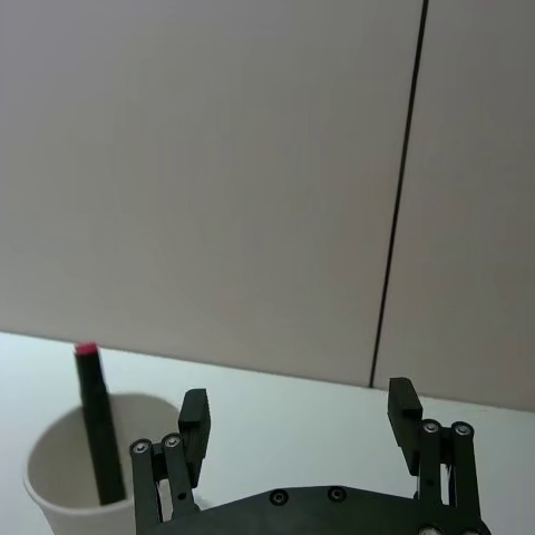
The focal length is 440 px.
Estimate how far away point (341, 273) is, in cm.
42.5
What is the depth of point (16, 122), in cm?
42.1
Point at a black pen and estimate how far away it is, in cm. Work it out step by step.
Position in the image: (94, 392)
Edges: (85, 425), (112, 420)
Apparent span = √((112 − 85)² + (425 − 420)²) = 27 px
Physical span ≈ 1.5 cm
Depth = focal length × physical span / apparent span = 440 × 1.5 / 27 = 24.4 cm
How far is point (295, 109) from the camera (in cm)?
36.9
